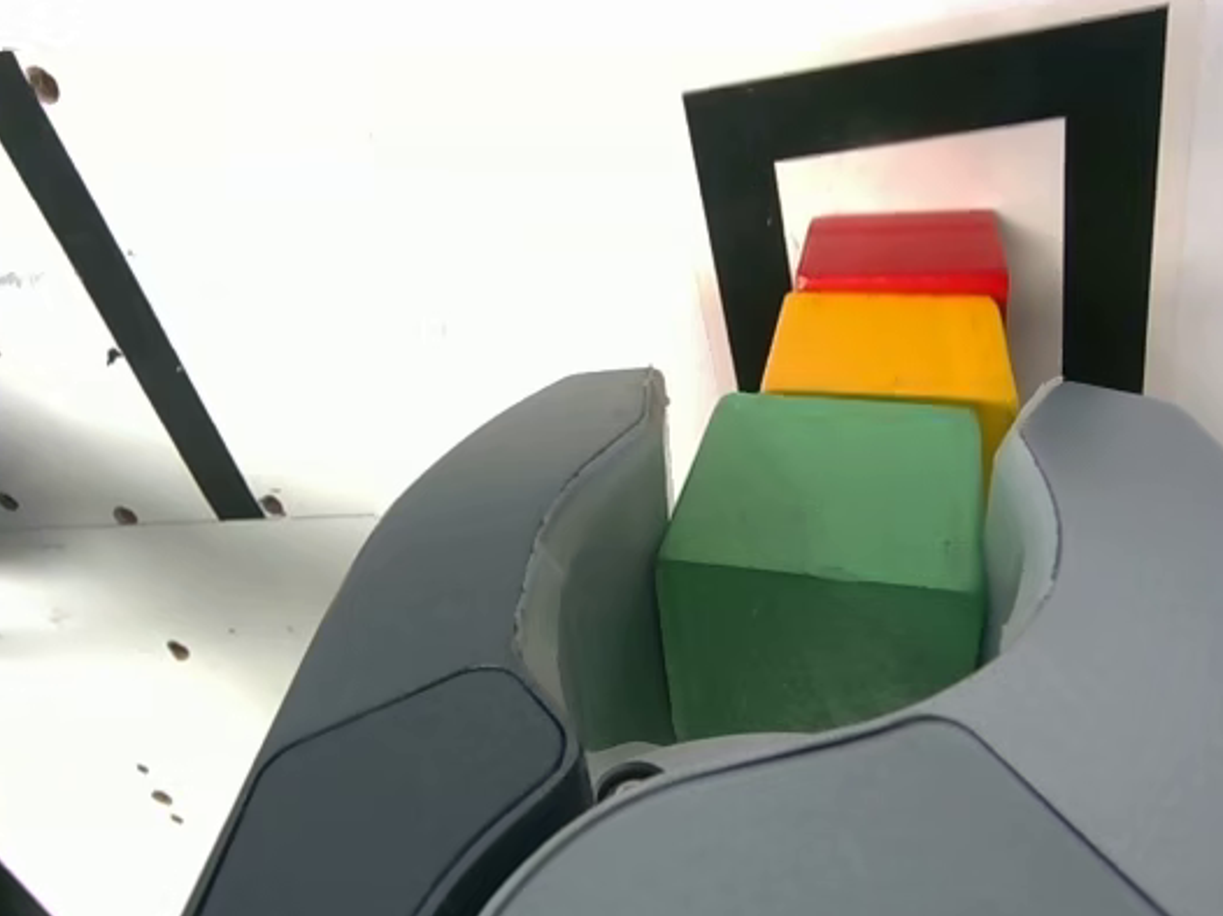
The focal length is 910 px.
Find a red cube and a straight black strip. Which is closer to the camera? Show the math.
Red cube: at (905, 254), depth ≈ 18.1 cm
Straight black strip: at (103, 275), depth ≈ 26.4 cm
Compare the depths: 18.1 < 26.4
Answer: red cube
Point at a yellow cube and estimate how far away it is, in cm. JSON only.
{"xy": [891, 352], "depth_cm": 15.4}
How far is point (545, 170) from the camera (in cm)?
21.7
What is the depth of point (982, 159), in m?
0.194
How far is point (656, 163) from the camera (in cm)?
21.1
